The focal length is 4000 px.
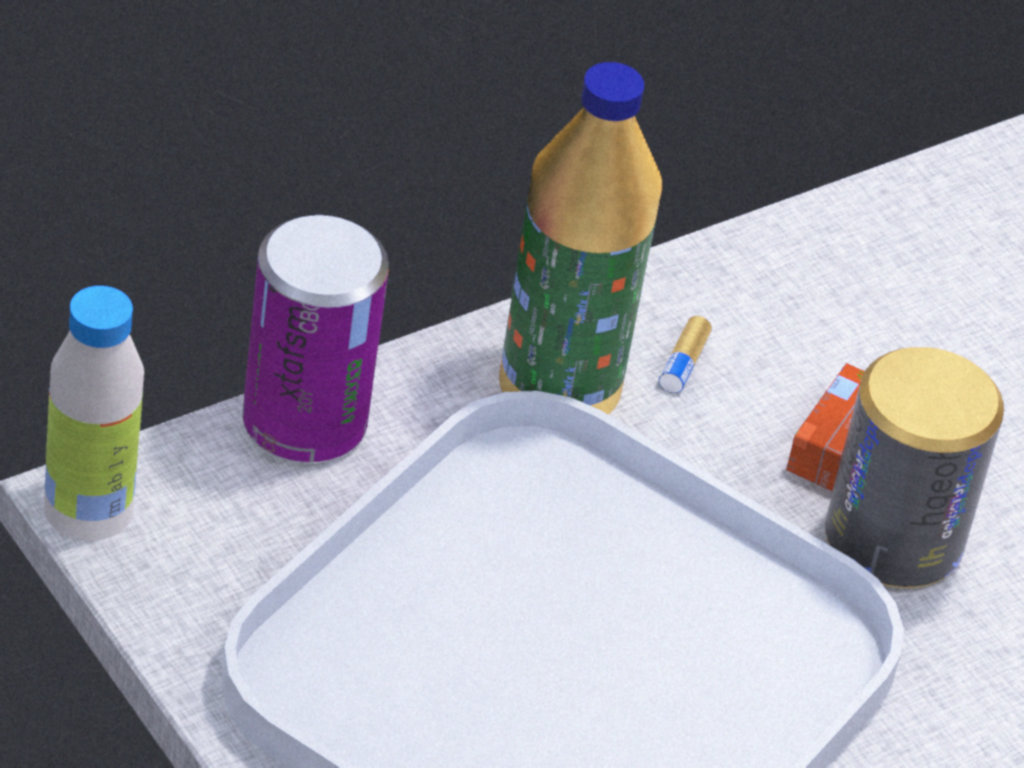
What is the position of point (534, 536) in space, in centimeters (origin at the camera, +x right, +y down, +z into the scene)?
(1.2, 7.9, 205.7)

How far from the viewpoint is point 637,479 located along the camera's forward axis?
2095mm

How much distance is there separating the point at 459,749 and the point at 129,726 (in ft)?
4.11

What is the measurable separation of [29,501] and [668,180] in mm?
1734

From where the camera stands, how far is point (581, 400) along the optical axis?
6.913 ft

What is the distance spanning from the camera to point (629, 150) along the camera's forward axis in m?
2.01

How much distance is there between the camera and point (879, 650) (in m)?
2.03

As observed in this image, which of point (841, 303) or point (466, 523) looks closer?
point (466, 523)

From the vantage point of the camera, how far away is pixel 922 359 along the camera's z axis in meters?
2.03

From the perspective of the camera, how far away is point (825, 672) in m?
2.01

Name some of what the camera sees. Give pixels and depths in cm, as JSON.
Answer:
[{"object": "battery", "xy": [685, 354], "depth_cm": 215.0}]

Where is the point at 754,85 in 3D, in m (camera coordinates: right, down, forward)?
(0.232, -0.285, 3.820)

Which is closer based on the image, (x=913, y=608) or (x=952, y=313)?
(x=913, y=608)

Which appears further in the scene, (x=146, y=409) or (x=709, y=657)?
(x=146, y=409)

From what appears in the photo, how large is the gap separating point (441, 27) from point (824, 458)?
5.858ft

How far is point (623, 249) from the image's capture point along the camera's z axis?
203.5 cm

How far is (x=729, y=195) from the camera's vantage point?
3.70m

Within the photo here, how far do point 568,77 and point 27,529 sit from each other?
5.988ft
